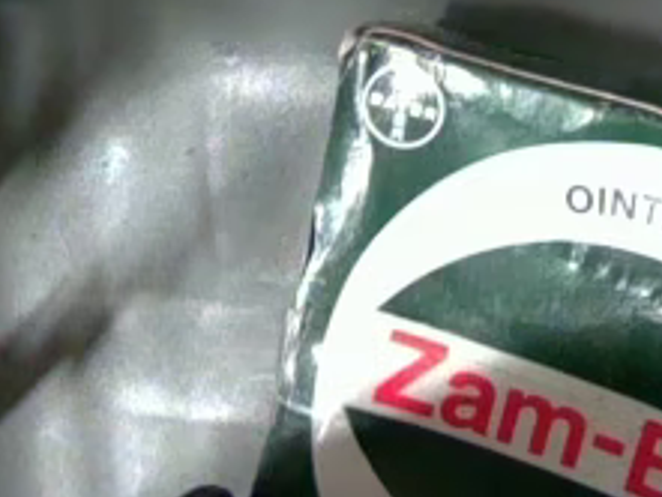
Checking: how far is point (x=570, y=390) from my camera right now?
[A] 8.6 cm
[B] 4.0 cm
A
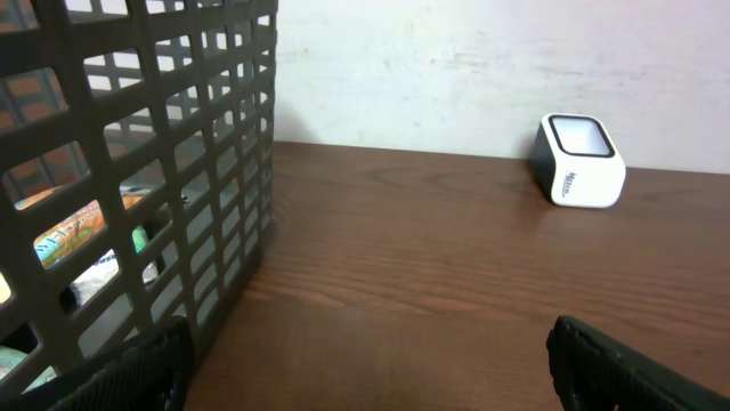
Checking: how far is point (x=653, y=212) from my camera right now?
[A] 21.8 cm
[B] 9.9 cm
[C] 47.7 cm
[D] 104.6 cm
C
